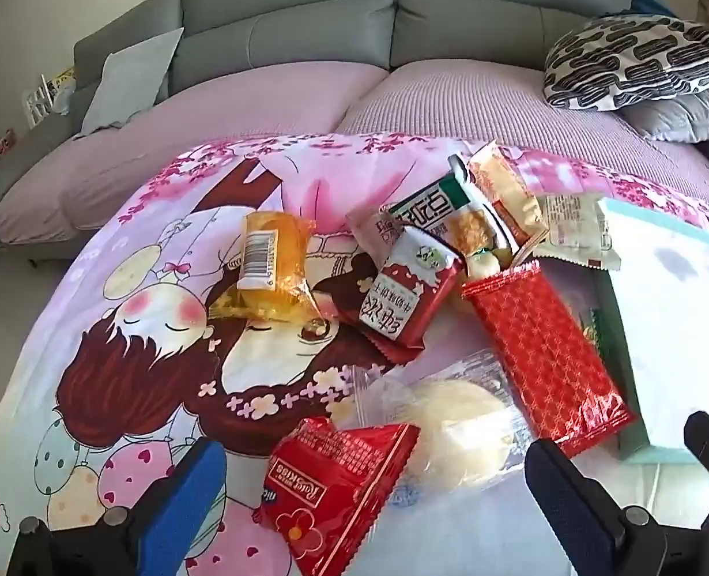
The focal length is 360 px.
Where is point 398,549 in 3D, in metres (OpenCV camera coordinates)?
(0.020, 0.124, 0.136)

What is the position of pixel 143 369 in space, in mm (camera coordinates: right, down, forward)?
(-154, 53, 220)

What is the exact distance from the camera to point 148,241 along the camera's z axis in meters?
0.311

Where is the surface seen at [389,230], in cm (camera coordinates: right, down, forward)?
(2.4, -4.0, 24.6)

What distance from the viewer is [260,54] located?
2.832 feet

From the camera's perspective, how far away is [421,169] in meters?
0.352

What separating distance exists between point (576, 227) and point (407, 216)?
12.1 centimetres

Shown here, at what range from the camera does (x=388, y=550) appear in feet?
0.445

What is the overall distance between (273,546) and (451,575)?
9.1 centimetres

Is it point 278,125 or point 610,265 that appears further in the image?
point 278,125

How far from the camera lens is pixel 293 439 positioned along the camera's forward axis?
0.137 meters

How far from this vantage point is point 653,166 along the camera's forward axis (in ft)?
1.178

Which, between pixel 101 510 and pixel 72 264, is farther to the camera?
pixel 72 264

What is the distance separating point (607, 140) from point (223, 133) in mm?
615

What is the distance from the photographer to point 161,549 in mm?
56

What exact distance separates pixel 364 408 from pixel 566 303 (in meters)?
0.161

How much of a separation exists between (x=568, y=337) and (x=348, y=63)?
92.6cm

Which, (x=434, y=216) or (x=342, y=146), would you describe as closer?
(x=434, y=216)

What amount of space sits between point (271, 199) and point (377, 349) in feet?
0.625

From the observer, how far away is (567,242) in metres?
0.211

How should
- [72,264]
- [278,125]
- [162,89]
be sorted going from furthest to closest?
[162,89], [278,125], [72,264]

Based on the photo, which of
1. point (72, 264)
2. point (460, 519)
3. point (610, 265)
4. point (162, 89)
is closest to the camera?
point (460, 519)

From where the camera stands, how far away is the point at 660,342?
18.6 cm
